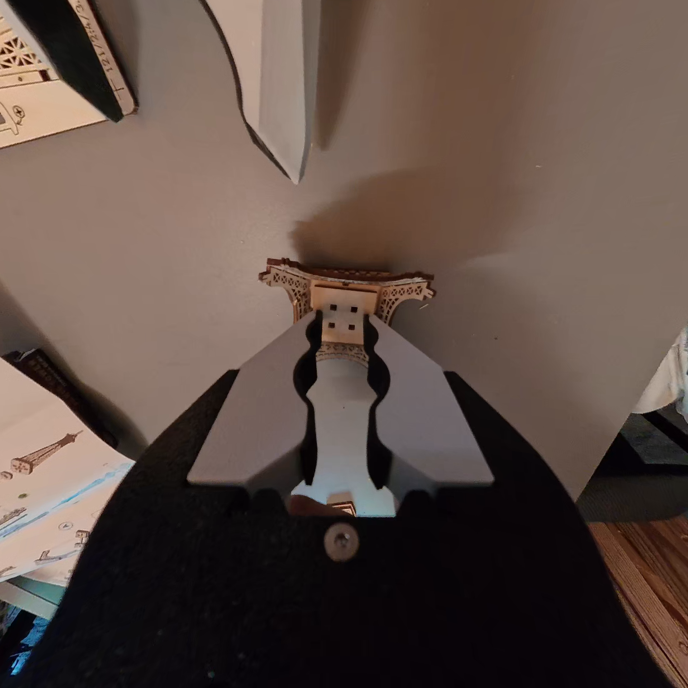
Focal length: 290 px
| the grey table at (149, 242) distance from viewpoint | 14 cm |
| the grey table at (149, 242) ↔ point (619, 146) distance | 22 cm |
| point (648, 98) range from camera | 11 cm |
